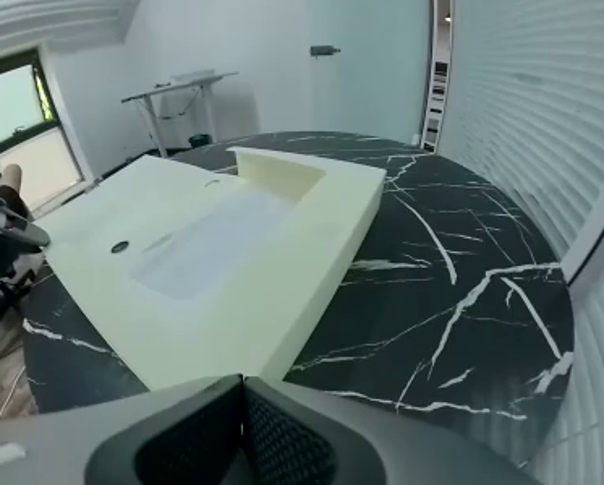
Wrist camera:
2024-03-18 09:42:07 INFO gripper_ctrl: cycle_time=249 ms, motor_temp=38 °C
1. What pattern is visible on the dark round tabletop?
It has a marble-like pattern of irregular white veins.
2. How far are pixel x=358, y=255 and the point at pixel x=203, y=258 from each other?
0.169 m
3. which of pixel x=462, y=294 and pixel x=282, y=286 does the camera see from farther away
pixel x=462, y=294
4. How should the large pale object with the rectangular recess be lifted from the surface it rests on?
With firm support on both sides.
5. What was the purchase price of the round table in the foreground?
The price of the table cannot be determined from the photo.
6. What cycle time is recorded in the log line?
249 ms
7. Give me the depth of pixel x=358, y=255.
0.274 m
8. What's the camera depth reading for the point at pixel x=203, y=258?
0.248 m
